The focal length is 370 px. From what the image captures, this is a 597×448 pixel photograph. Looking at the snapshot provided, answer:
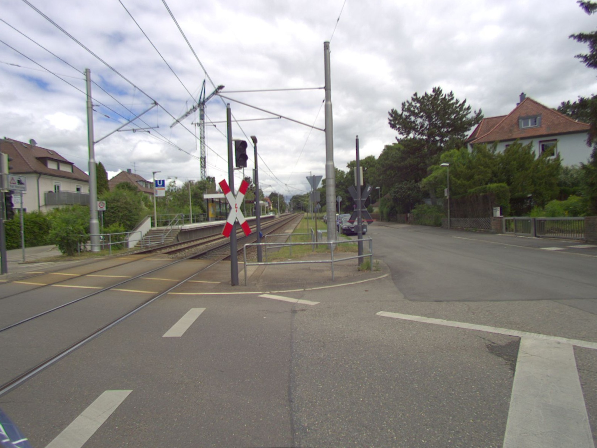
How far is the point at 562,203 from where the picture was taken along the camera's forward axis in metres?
23.8

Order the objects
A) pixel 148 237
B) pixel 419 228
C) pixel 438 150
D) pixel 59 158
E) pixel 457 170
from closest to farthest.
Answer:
pixel 148 237 < pixel 457 170 < pixel 419 228 < pixel 438 150 < pixel 59 158

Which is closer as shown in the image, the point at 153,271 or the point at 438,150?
the point at 153,271

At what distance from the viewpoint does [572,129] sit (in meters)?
31.6

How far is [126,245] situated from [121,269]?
12.4 m

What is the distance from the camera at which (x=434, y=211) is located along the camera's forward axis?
1464 inches

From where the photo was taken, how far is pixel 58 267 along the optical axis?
13.0m

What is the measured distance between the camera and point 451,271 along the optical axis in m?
10.3

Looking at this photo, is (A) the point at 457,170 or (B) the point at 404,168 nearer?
(A) the point at 457,170

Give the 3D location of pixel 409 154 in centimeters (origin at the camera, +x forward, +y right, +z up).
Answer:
(4583, 1349, 818)

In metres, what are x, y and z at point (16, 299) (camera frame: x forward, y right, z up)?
(7.38, -5.76, -1.50)

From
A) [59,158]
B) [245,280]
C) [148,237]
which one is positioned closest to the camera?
[245,280]

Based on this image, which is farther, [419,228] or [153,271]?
[419,228]

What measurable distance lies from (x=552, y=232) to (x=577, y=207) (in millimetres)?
3403

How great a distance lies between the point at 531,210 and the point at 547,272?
73.2 ft

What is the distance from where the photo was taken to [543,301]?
6504mm

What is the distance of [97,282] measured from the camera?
30.3 feet

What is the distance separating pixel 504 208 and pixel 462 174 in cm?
586

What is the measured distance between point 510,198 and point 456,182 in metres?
4.96

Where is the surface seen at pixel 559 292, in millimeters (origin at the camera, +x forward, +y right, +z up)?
(7114, 4853, -1239)

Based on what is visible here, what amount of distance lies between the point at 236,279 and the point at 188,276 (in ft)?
5.03

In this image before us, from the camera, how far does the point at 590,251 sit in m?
13.1

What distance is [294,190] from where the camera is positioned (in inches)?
2984
